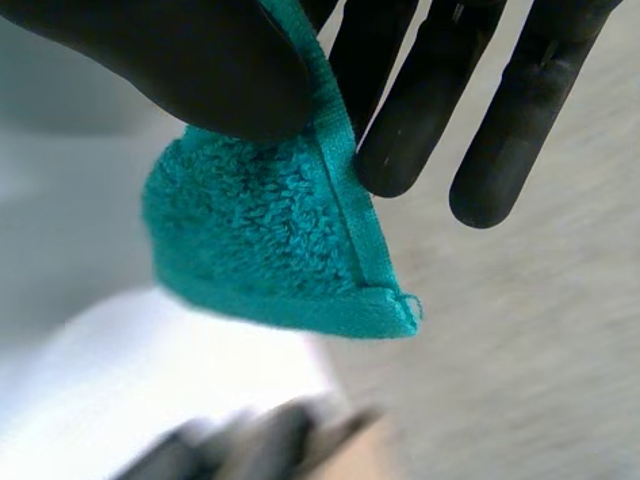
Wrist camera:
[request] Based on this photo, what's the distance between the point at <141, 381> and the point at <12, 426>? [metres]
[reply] 0.10 m.
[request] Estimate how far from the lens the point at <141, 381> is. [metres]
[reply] 0.37 m.
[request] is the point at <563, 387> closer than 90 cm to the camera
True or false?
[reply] True.
